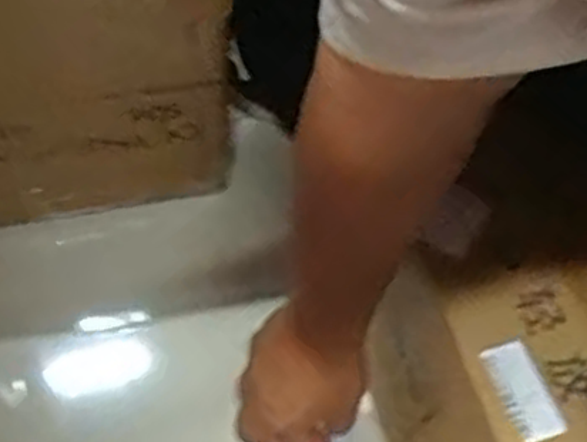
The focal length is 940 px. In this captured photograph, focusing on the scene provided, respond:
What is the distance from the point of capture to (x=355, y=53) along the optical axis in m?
0.417

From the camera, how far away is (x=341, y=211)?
51.3cm

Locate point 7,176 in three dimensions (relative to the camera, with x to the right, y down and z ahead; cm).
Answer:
(-23.4, -3.6, 74.6)

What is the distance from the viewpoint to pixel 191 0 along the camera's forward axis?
0.613m

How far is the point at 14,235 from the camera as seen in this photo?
0.859m

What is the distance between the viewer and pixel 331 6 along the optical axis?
426 mm

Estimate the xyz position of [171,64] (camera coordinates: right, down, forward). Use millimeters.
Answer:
(-87, -112, 665)

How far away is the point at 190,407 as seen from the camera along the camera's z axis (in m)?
0.795

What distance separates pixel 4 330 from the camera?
32.91 inches

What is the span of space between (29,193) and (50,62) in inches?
6.27

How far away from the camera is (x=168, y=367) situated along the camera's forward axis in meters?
0.801

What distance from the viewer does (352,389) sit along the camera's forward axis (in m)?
0.662

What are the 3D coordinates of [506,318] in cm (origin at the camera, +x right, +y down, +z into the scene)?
(12.2, 5.6, 59.1)
